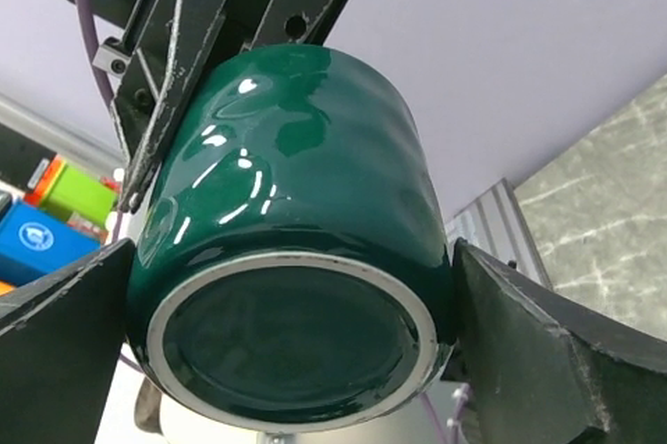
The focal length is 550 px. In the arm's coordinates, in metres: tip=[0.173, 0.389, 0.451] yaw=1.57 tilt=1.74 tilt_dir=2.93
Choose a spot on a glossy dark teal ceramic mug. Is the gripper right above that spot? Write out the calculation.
Glossy dark teal ceramic mug: at (290, 291)
Going straight down, the gripper lands at: (292, 253)
Gap right in the image ≈ 0.010 m
Gap up in the image ≈ -0.026 m
Image right, in the arm's axes = (cos(yaw), sin(yaw)) = (cos(1.57), sin(1.57)) = (0.001, 1.000)
Image up, in the arm's axes = (-sin(yaw), cos(yaw)) = (-1.000, 0.001)
Move = gap right × image right + gap up × image up = 0.010 × (0.001, 1.000) + (-0.026) × (-1.000, 0.001) = (0.026, 0.010) m
New position = tip + move = (0.173, 0.389) + (0.026, 0.010) = (0.199, 0.399) m
Length of the move = √(0.026² + 0.010²) = 0.028 m
Lined up (within 0.02 m)? 0.028 ≥ 0.02, so no
